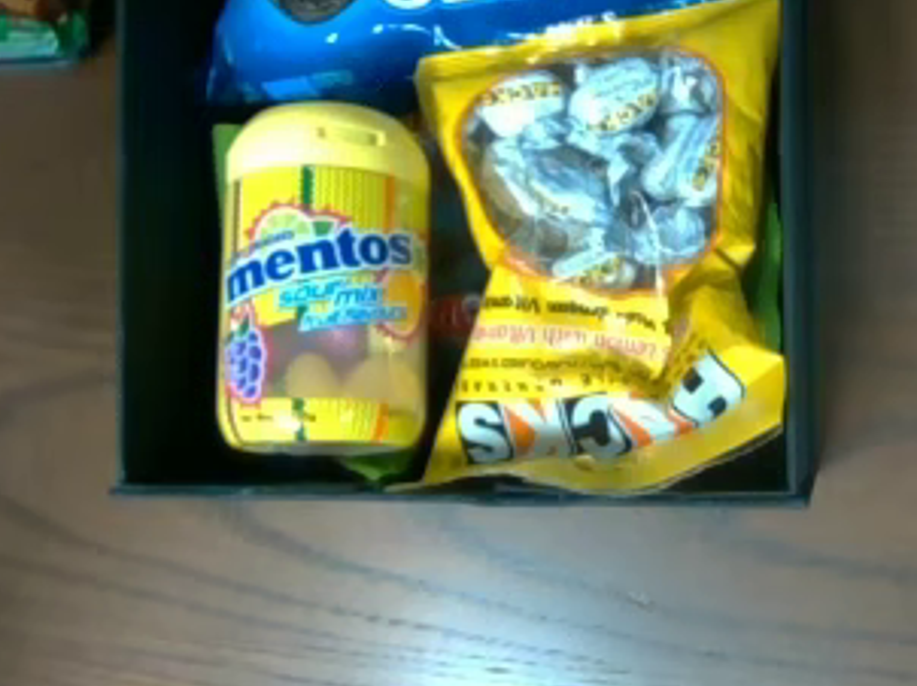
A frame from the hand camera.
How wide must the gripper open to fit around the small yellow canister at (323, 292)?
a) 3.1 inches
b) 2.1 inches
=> b)
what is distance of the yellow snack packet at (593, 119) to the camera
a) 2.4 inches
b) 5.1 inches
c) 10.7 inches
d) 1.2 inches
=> c)
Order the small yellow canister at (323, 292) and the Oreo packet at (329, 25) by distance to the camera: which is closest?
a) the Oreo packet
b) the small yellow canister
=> b)
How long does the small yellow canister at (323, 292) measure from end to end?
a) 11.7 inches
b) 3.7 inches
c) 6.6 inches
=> b)
